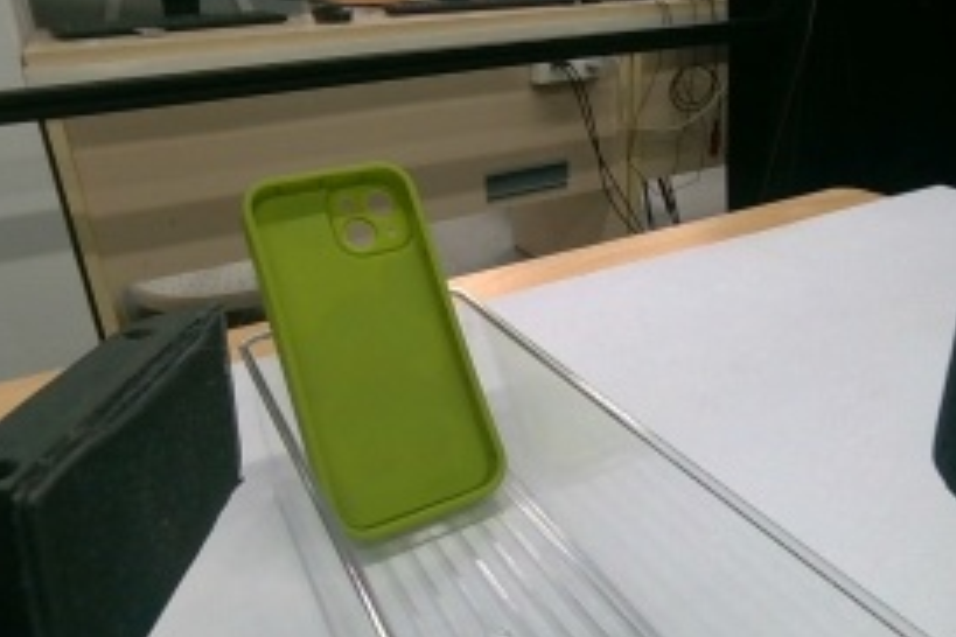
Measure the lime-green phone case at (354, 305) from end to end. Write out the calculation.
True span ≈ 15.3 cm
Endpoints: (311, 177), (427, 519)
Span in pixels = √((427 − 311)² + (519 − 177)²) = 361 px
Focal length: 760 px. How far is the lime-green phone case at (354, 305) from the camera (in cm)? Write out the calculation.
Distance from the camera = focal length × true span ÷ span in pixels = 760 × 15.3 ÷ 361 = 32.2 cm
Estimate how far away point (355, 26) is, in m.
1.407
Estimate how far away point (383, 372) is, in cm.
31.6
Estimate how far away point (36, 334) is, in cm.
131.5
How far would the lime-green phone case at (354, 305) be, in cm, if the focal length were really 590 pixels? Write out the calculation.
Distance from the camera = focal length × true span ÷ span in pixels = 590 × 15.3 ÷ 361 = 25.0 cm
